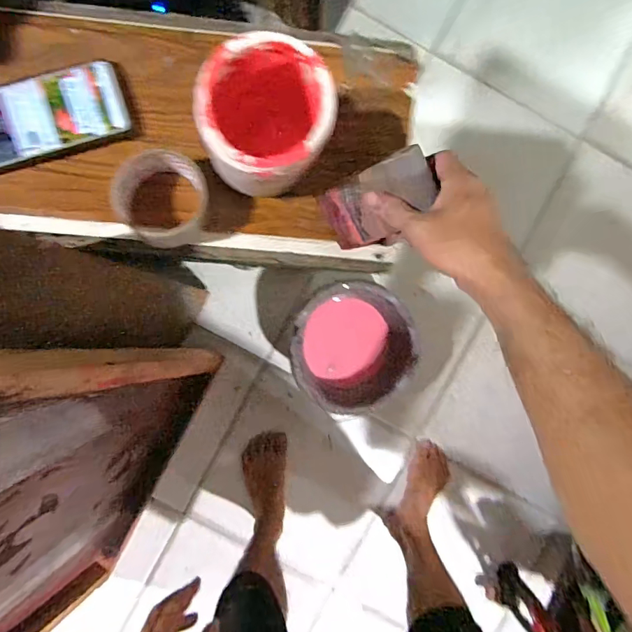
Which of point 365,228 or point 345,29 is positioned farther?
point 345,29

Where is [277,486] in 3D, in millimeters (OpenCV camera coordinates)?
(-98, 387, 1066)

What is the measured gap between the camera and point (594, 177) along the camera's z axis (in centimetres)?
113.1

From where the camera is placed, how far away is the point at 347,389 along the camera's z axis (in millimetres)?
1005

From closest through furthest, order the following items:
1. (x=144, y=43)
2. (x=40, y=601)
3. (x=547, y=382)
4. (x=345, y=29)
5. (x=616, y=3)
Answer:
(x=547, y=382) → (x=144, y=43) → (x=40, y=601) → (x=345, y=29) → (x=616, y=3)

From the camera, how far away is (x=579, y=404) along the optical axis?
0.307 m

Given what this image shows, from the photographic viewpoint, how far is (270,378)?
1076 millimetres

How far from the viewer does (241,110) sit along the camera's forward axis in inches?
15.96

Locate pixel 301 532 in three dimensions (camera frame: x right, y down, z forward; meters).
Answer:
(-0.042, 0.493, 1.080)

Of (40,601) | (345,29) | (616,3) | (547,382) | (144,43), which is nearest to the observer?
(547,382)

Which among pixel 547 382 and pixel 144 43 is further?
pixel 144 43

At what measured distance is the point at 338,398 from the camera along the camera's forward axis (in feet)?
3.289

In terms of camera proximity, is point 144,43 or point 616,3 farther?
point 616,3

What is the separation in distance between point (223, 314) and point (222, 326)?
0.028m

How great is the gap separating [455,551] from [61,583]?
2.948ft

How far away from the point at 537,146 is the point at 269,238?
972mm

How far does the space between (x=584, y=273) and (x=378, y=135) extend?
916mm

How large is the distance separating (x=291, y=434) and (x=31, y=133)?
85.5 cm

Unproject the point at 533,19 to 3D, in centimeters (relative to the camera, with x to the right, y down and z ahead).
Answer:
(52.3, -73.1, 113.7)

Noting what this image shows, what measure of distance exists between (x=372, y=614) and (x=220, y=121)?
1117 mm

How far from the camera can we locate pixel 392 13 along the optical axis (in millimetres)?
1058

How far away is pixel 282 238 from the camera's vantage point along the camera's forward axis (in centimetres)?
46.6

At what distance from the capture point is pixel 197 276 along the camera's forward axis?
3.232ft
